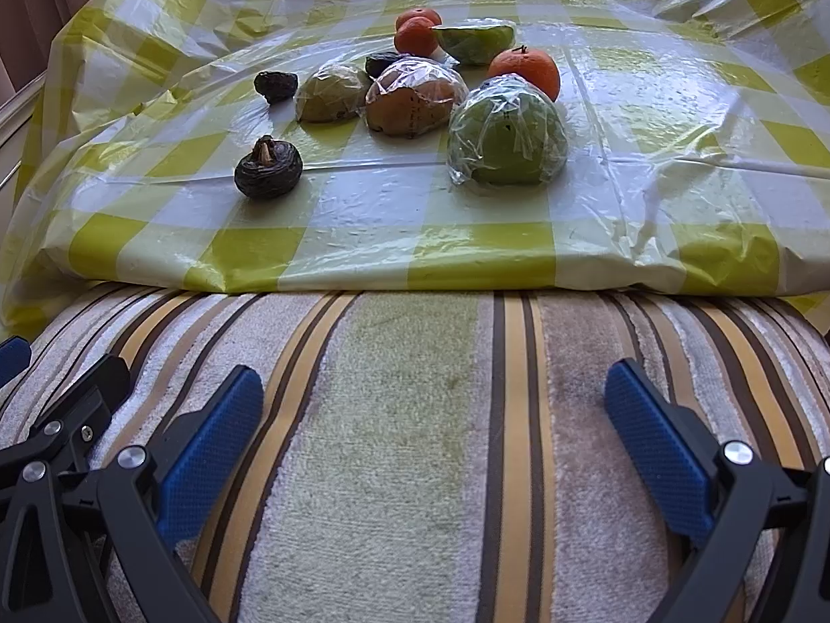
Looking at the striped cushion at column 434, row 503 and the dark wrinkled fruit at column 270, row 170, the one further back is the dark wrinkled fruit.
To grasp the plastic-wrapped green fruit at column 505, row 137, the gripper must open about 2 in.
